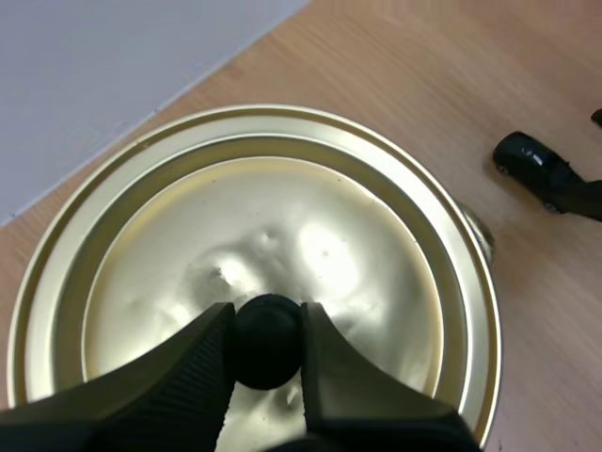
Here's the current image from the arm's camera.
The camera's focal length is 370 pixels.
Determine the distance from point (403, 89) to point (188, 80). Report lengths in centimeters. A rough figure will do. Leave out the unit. 18
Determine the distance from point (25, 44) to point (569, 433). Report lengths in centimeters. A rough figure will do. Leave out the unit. 52
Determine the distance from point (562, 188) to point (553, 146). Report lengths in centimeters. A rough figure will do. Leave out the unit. 5
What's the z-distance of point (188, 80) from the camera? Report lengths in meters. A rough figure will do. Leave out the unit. 0.31
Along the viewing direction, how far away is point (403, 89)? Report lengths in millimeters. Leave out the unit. 300
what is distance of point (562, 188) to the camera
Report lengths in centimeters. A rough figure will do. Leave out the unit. 24
